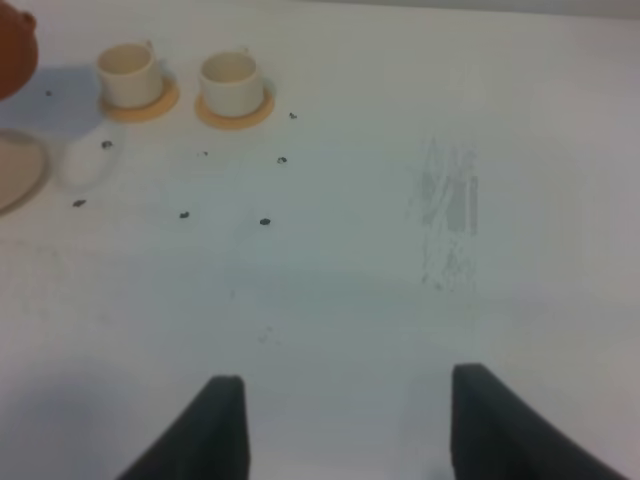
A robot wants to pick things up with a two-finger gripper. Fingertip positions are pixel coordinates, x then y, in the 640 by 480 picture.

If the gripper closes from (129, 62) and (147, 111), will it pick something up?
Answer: Yes

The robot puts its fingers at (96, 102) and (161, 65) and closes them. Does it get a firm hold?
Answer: Yes

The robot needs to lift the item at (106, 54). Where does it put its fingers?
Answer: [[91, 93], [172, 78]]

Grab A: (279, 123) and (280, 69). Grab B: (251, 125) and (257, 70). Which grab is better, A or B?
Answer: B

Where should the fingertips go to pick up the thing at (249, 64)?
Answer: [[184, 104], [278, 84]]

